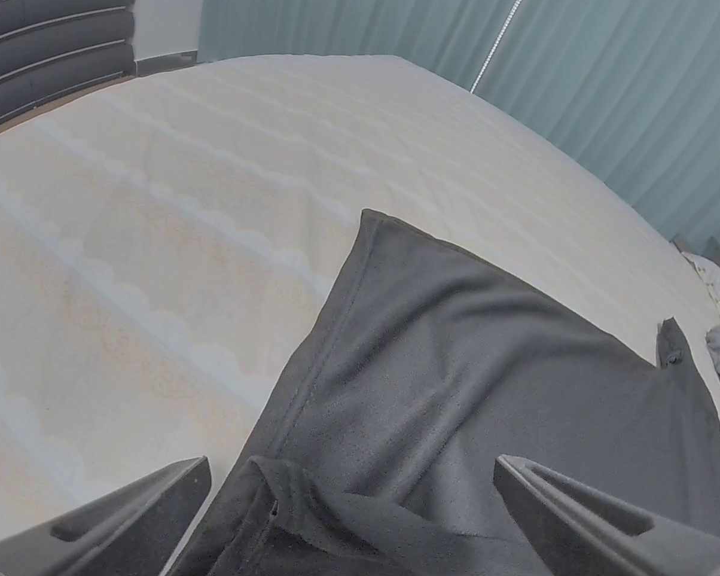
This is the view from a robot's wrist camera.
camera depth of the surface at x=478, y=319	0.203 m.
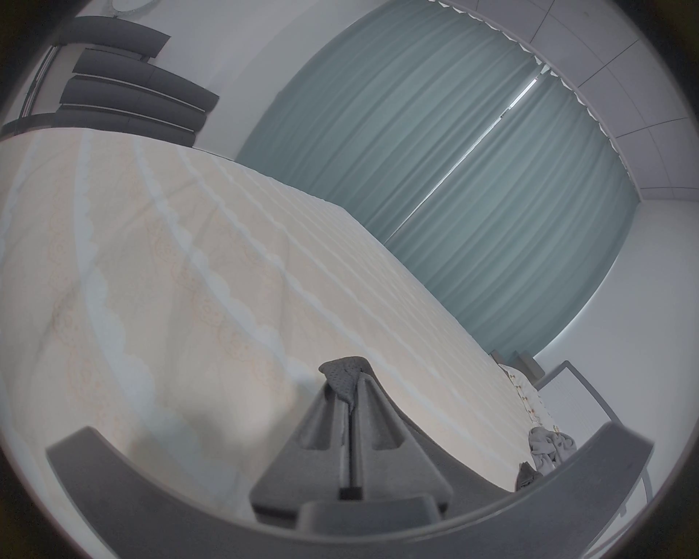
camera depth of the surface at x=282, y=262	0.201 m.
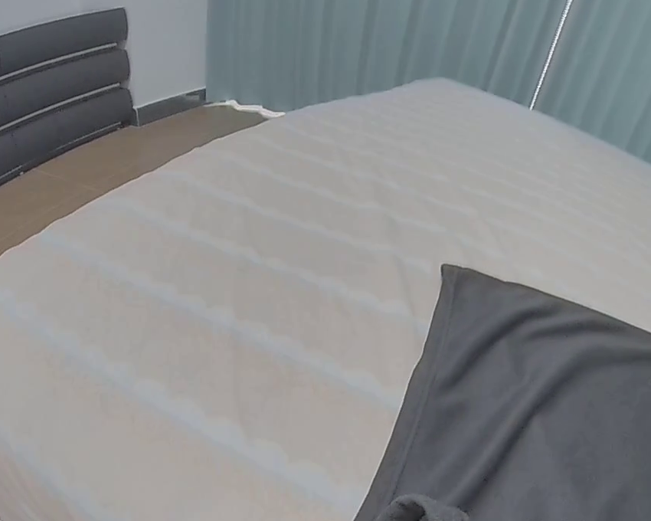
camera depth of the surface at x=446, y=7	1.527 m.
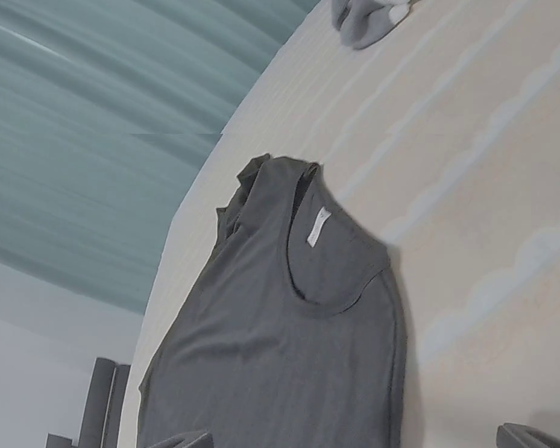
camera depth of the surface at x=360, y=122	0.290 m.
